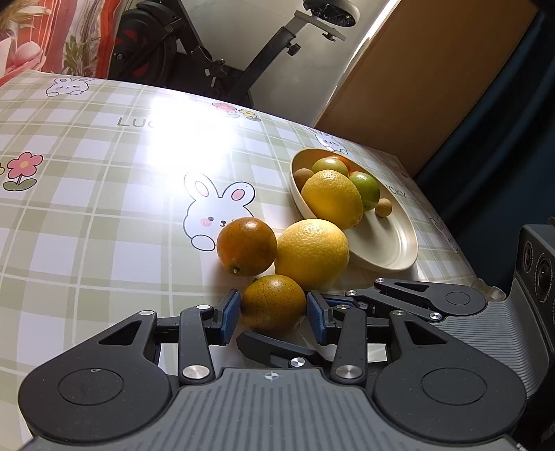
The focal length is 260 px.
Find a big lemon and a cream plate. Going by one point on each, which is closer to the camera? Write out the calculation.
Big lemon: pixel (312, 254), depth: about 17.3 cm
Cream plate: pixel (392, 243), depth: about 30.8 cm
Comparison: 17.3 < 30.8
Answer: big lemon
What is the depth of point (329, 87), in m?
1.092
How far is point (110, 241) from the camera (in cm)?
15.8
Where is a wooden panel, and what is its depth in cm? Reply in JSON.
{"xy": [416, 79], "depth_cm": 47.2}
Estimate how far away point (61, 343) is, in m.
0.102
